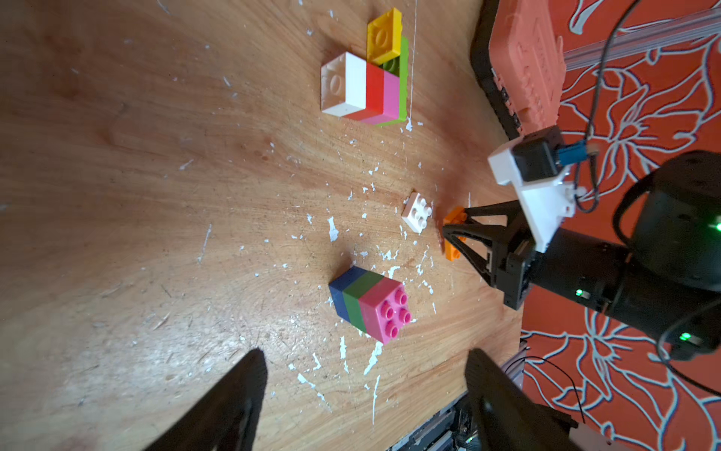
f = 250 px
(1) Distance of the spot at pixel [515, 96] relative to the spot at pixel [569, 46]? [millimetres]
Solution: 507 millimetres
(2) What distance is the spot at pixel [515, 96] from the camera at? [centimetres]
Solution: 37.1 centimetres
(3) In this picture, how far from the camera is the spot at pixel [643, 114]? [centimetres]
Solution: 58.6 centimetres
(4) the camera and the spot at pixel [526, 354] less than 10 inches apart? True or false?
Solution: False
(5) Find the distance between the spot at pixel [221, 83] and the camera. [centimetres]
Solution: 15.1 centimetres
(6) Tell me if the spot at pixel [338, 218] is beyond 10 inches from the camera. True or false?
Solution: False
